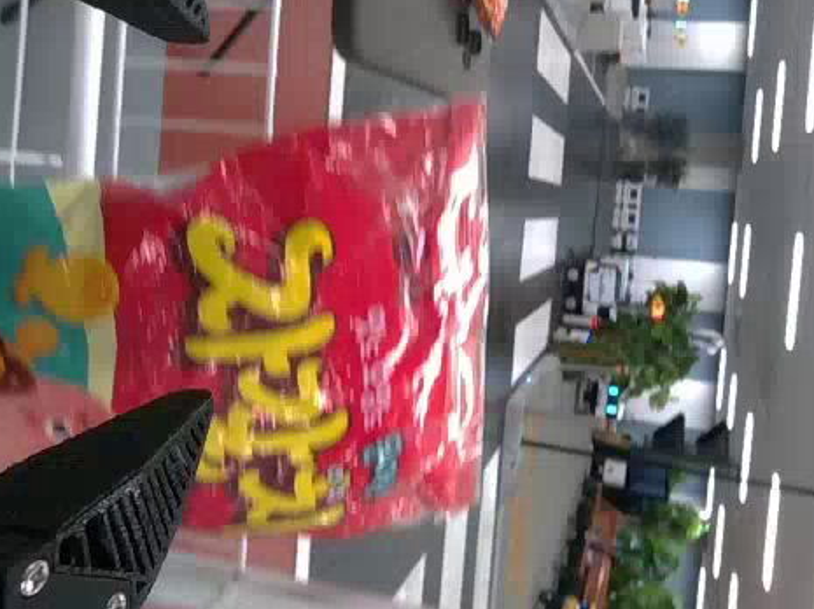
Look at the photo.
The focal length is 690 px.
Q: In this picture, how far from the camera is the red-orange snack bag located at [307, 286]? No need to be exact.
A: 21 cm
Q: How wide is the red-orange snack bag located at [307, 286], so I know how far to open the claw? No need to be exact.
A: 12 cm
